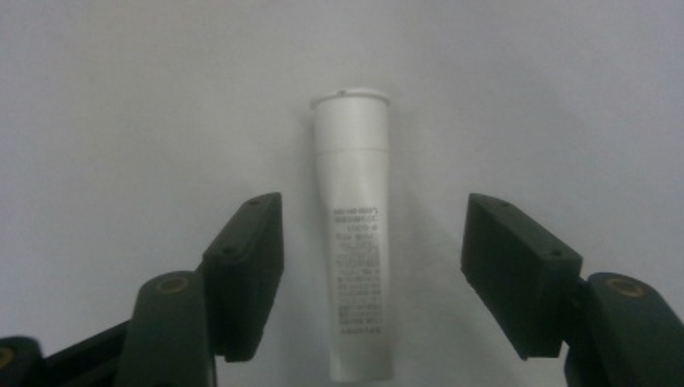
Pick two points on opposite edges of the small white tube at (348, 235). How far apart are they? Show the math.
Physical size ≈ 1.9 cm
Endpoints: (326, 236), (387, 234)
Apparent size = √((387 − 326)² + (236 − 234)²) = 61 px
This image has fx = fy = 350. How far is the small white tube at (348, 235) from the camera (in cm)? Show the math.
Depth = focal length × physical size / apparent size = 350 × 1.9 / 61 = 10.9 cm
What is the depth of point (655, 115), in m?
0.136
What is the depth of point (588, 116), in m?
0.136
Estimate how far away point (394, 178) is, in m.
0.135
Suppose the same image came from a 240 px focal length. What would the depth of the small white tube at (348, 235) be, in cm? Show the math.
Depth = focal length × physical size / apparent size = 240 × 1.9 / 61 = 7.5 cm
